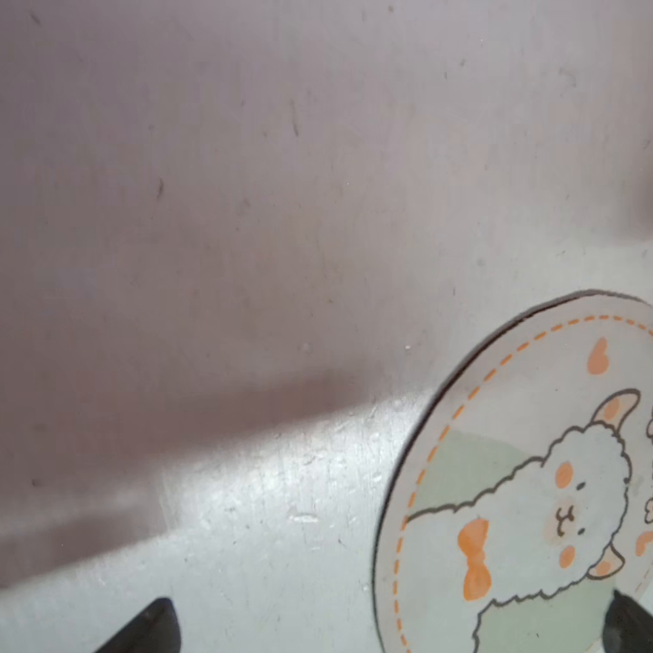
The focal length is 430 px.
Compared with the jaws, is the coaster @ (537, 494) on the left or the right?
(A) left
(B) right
B
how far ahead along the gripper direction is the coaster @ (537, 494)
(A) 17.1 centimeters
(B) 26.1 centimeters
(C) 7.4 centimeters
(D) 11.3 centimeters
C
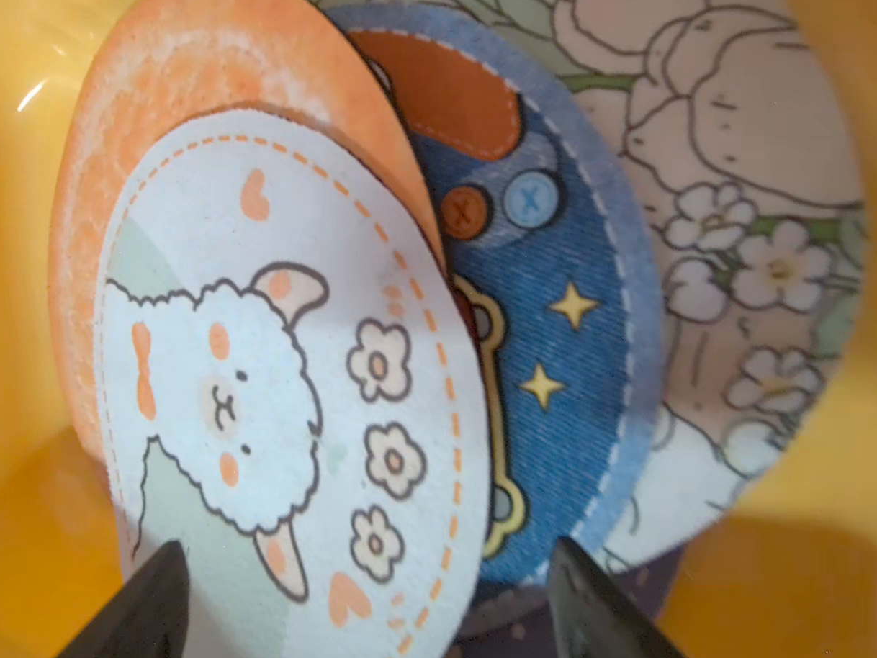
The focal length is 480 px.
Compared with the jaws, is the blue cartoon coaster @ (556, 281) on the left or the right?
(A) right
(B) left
A
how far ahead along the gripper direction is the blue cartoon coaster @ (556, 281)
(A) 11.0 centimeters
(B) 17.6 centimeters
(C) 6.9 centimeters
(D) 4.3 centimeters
D
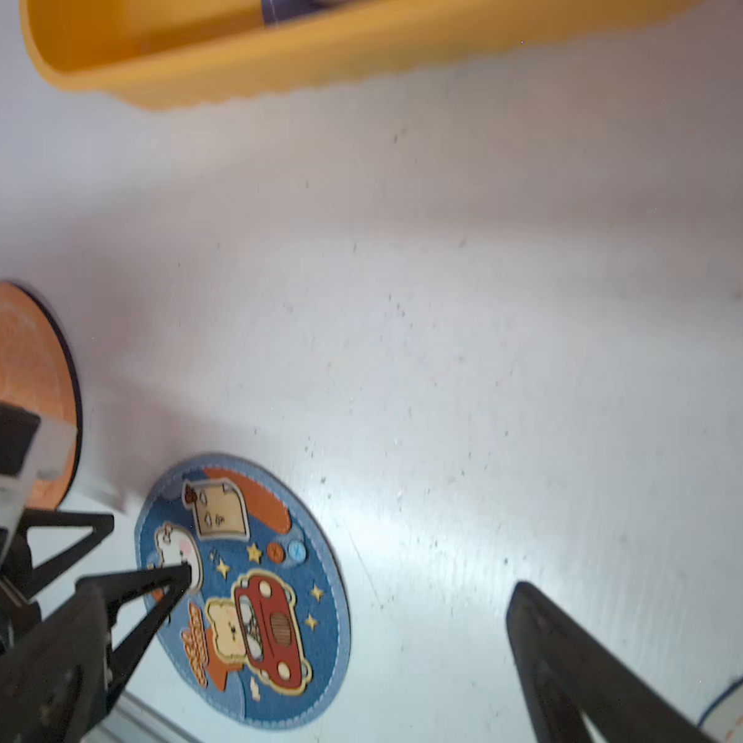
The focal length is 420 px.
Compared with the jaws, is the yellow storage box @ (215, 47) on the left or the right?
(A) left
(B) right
A
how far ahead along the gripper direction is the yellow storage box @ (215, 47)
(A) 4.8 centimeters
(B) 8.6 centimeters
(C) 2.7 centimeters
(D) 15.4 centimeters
D
